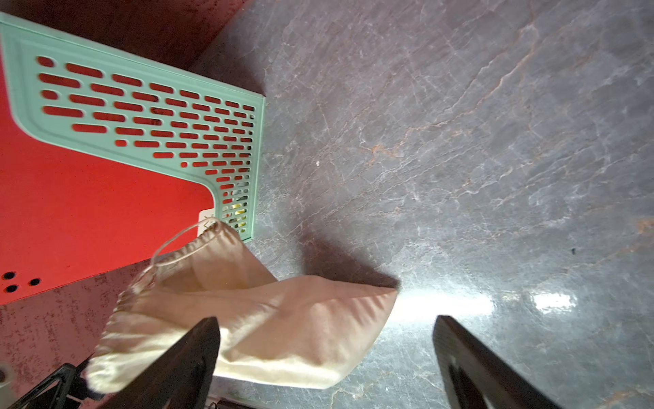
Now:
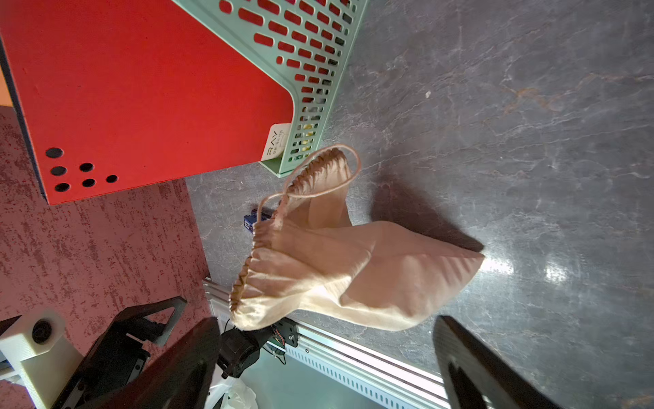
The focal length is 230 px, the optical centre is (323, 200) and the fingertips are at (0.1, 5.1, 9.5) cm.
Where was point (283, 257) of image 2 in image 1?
[141, 317]
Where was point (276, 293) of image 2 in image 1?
[126, 349]
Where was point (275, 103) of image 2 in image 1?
[198, 195]
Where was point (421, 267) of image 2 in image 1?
[329, 312]
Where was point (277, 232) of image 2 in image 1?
[143, 298]
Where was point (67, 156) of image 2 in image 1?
out of view
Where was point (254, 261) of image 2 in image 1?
[110, 324]
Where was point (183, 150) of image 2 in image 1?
[108, 246]
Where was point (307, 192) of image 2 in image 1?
[179, 260]
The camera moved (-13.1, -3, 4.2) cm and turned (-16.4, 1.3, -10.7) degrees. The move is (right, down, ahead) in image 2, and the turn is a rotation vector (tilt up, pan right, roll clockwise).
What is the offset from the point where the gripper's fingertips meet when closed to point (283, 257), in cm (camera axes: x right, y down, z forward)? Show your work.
Match in image 1: (141, 317)
Lens distortion: small
Without the rotation = (141, 317) rotated by (16.4, -1.3, 10.7) degrees = (135, 212)
Parallax in x = 135 − 283 = -148 px
Pixels from centre = 135 − 323 = -188 px
Depth = (focal length × move right − pixels from centre × move ahead) ÷ parallax = (230 × (-13.1) − (-188) × 4.2) ÷ (-148) = (-3013 − (-789.6)) ÷ (-148) = -2223.4 ÷ (-148) = 15.0 cm
Right of the camera ≈ -2.6 cm
Down from the camera ≈ 3.5 cm
Offset = (right, down, depth) − fingertips = (-2.6, 3.5, 15.0) − (0.1, 5.1, 9.5) = (-2.7, -1.6, 5.5) cm
Between the fingers? no
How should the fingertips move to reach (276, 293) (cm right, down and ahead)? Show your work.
Match in image 1: (126, 349)
Lens distortion: small
Without the rotation = (126, 349) rotated by (16.4, -1.3, 10.7) degrees = (122, 236)
Parallax in x = 122 − 276 = -154 px
Pixels from centre = 122 − 323 = -201 px
Depth = (focal length × move right − pixels from centre × move ahead) ÷ parallax = (230 × (-13.1) − (-201) × 4.2) ÷ (-154) = (-3013 − (-844.2)) ÷ (-154) = -2168.8 ÷ (-154) = 14.1 cm
Right of the camera ≈ -2.9 cm
Down from the camera ≈ 5.3 cm
Offset = (right, down, depth) − fingertips = (-2.9, 5.3, 14.1) − (0.1, 5.1, 9.5) = (-3.0, 0.2, 4.6) cm
Between the fingers? no
